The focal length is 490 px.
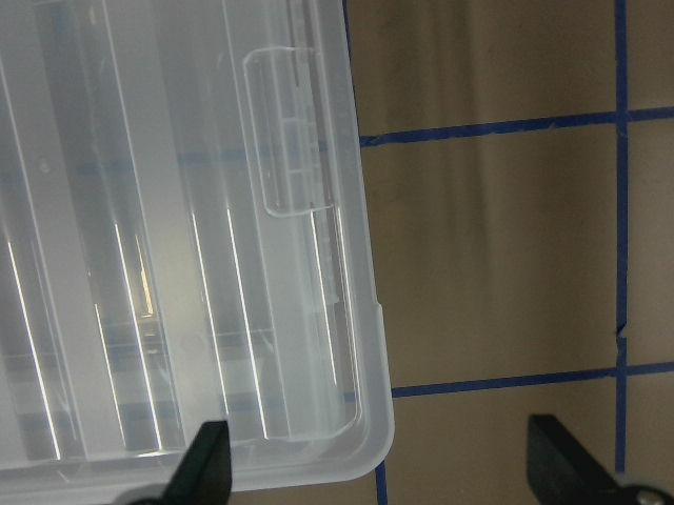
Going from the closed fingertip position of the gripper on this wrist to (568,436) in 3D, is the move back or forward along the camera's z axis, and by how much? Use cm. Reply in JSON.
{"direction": "back", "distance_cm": 3.1}

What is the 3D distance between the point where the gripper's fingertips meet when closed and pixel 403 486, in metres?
0.384

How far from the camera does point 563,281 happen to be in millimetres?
459

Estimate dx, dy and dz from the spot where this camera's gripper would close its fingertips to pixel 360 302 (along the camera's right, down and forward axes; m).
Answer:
(0.001, -0.027, 0.139)

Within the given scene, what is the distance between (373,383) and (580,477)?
0.201 metres

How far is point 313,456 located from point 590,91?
1.247ft

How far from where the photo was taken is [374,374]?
0.308m

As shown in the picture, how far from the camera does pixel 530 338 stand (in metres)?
0.469

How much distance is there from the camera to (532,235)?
452 mm

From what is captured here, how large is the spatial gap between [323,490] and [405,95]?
1.290 ft

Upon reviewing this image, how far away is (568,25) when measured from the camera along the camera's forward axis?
42.1 cm

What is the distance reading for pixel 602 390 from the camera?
18.83 inches

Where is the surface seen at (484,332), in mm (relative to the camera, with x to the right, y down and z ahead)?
(139, 77, 468)

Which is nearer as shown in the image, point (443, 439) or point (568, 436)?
point (568, 436)

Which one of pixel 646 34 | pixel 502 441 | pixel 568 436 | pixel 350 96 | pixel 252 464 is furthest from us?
pixel 502 441

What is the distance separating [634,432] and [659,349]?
89mm

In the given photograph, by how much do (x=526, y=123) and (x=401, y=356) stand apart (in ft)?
0.794

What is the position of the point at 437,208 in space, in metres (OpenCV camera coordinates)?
(0.090, -0.040, 0.447)

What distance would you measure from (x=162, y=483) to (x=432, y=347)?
10.33 inches

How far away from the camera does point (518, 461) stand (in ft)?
1.612

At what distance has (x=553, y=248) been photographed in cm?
45.4

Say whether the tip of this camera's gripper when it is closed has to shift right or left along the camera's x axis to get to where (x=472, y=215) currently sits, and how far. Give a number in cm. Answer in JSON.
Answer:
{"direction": "right", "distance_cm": 11.0}

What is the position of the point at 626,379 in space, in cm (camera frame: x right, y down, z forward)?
(28.0, 12.4, 47.6)

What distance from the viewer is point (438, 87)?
16.90 inches

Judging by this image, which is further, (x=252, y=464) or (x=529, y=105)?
(x=529, y=105)

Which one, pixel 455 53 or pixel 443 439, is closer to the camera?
pixel 455 53

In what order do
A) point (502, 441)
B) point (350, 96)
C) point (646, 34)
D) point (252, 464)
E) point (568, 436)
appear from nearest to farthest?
1. point (568, 436)
2. point (350, 96)
3. point (252, 464)
4. point (646, 34)
5. point (502, 441)
